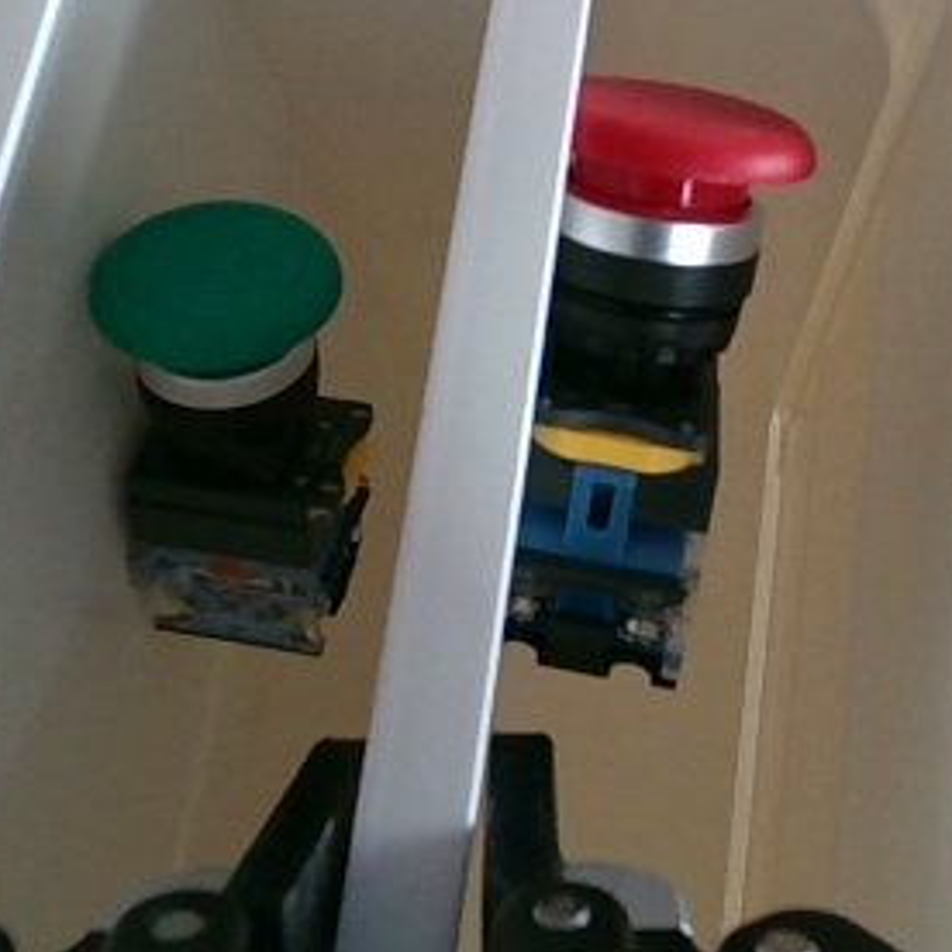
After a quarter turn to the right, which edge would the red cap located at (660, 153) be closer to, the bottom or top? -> bottom
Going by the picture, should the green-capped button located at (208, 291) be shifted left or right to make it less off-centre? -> right
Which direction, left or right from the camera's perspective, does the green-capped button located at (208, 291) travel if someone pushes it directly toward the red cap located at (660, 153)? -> right
